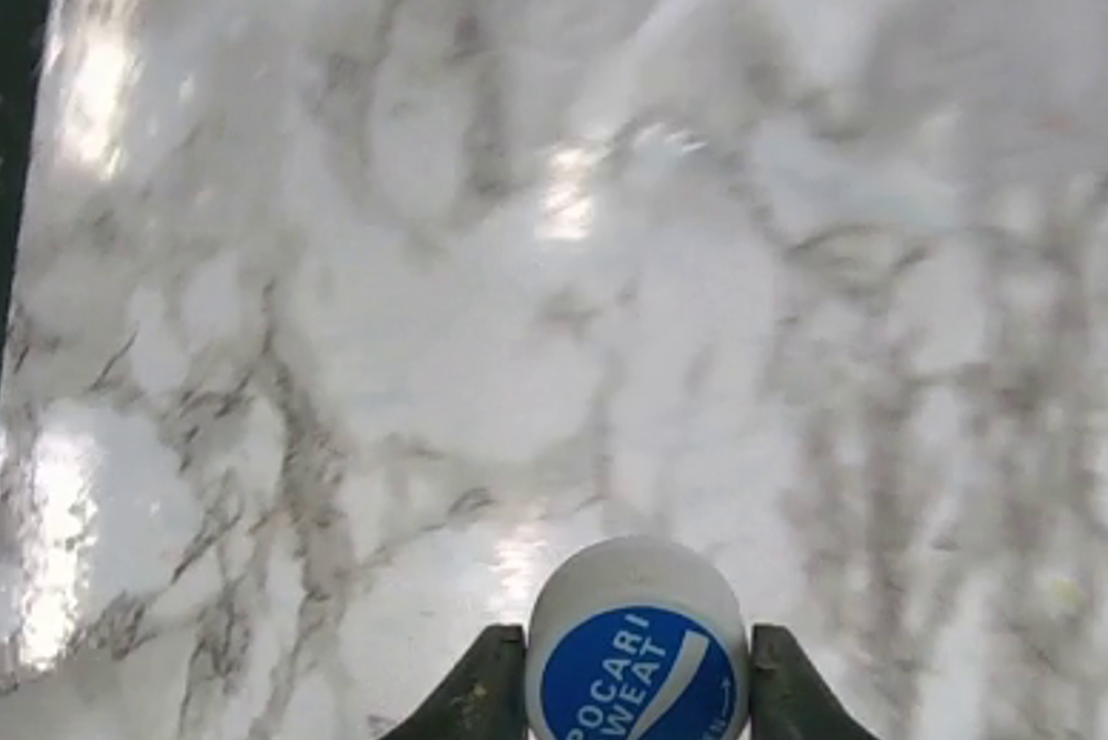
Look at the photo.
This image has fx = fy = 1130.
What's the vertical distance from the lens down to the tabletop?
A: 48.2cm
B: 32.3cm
B
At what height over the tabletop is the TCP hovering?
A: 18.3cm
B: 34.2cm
A
